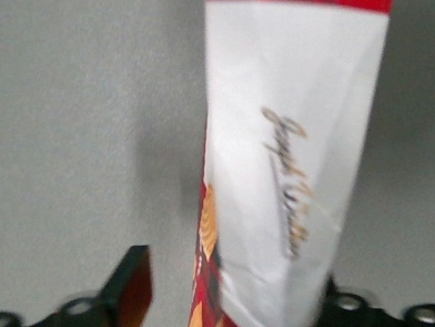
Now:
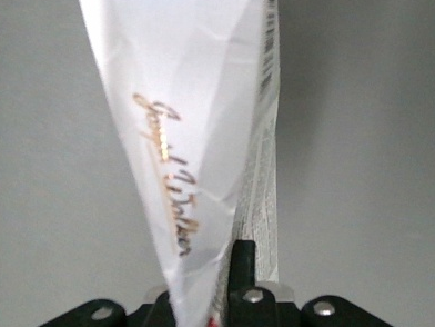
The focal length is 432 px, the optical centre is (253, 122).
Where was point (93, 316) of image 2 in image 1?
on the gripper
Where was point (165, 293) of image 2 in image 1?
on the gripper
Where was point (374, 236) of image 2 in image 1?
out of view
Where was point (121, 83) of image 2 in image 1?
moved
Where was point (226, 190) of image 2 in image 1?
moved
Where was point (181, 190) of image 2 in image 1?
moved
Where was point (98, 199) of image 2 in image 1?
hidden
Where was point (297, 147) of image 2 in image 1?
out of view
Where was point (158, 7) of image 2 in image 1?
moved
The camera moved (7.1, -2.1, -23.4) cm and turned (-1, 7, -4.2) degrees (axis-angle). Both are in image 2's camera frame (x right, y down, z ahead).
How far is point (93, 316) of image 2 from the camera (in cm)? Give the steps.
Same point in image 1: it moves with the camera, so can't triangulate
Depth by eye ~ 10.6 cm
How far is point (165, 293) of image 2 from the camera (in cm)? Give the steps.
Same point in image 1: it moves with the camera, so can't triangulate
Depth by eye ~ 11.9 cm
